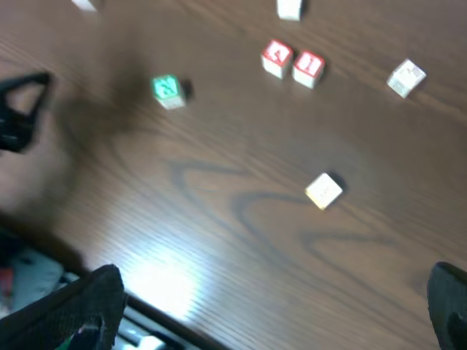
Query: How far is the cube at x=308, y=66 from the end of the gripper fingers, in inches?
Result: 14.3
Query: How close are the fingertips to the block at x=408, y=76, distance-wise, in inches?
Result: 15.2
